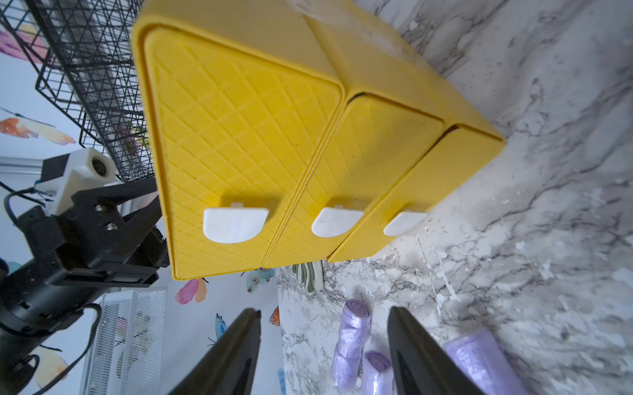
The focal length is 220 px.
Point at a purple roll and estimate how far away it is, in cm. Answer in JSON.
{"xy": [354, 318], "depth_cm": 28.7}
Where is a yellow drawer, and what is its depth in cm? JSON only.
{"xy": [467, 148], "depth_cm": 15.5}
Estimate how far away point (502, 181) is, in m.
0.174
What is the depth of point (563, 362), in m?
0.143
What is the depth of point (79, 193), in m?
0.176
